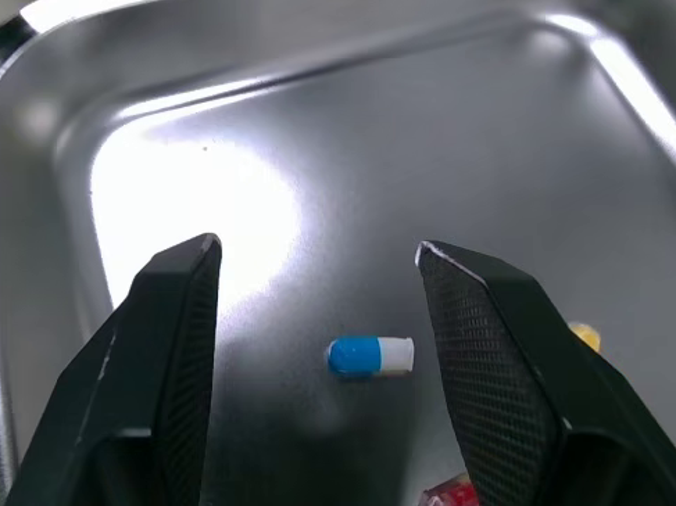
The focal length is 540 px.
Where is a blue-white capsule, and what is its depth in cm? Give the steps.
Pixel: (371, 355)
Edges: (325, 356), (412, 356)
Size in the image = 412 - 325 = 87 px
Real size ≈ 2.0 cm
Distance from the camera = focal length × real size / size in the image = 540 × 2.0 / 87 = 12.4 cm
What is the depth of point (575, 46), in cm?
16.6
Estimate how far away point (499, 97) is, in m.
0.160
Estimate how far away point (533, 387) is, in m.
0.061
